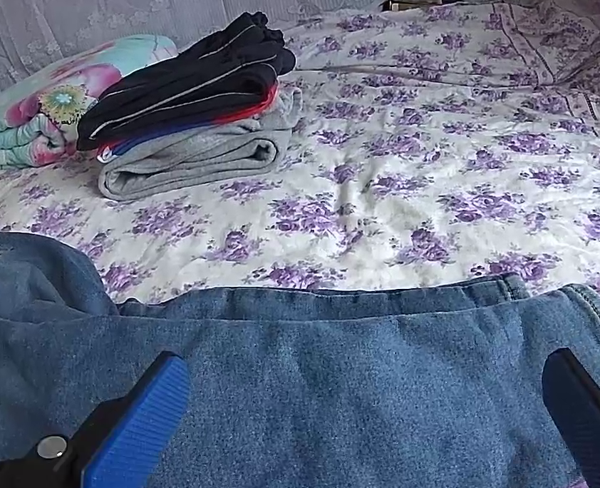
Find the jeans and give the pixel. 337,402
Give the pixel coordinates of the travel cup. I can't see the travel cup here.
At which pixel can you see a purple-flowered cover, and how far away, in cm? 472,187, 40.1cm
